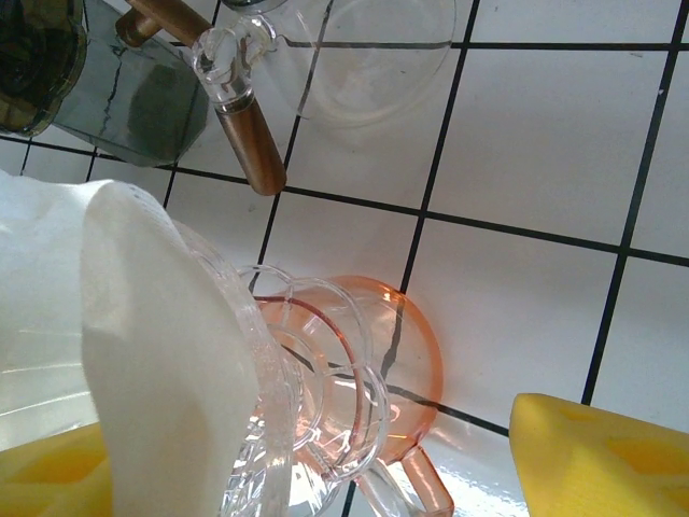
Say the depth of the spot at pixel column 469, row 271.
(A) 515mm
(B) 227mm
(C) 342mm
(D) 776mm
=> B
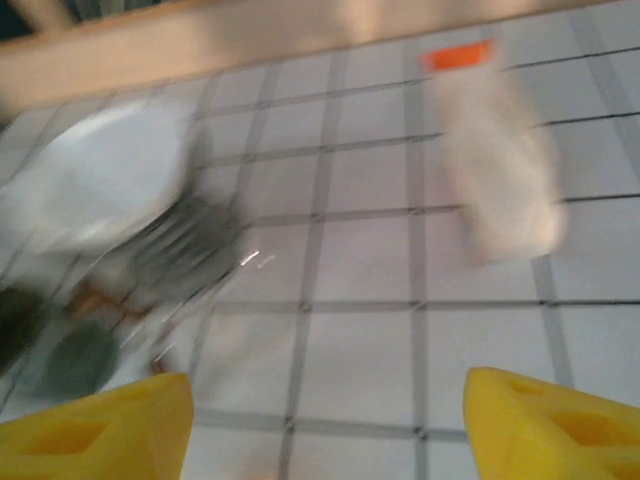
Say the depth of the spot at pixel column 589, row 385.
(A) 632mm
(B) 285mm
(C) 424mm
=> B
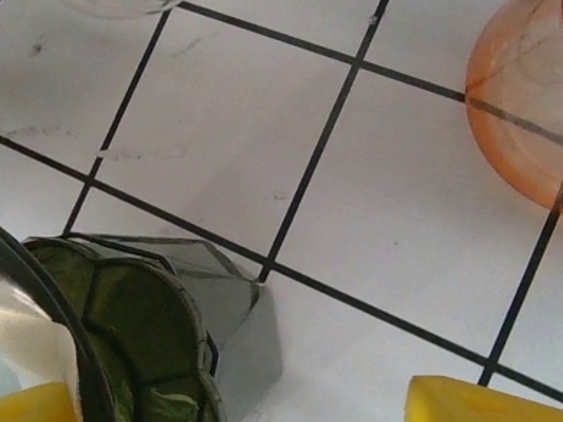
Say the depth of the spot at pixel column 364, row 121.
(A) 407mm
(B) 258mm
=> B
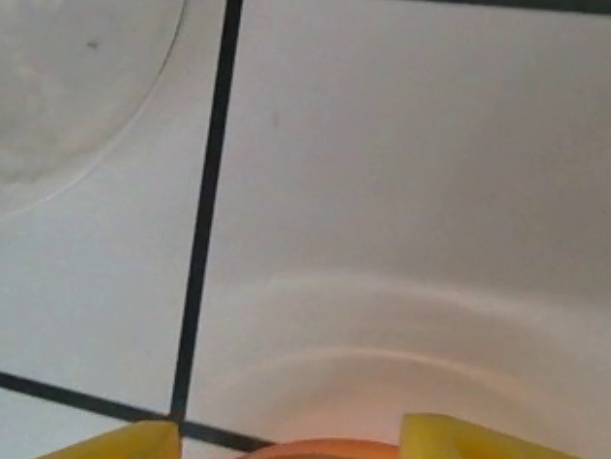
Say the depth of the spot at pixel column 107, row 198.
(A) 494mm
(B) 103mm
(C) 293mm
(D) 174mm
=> D
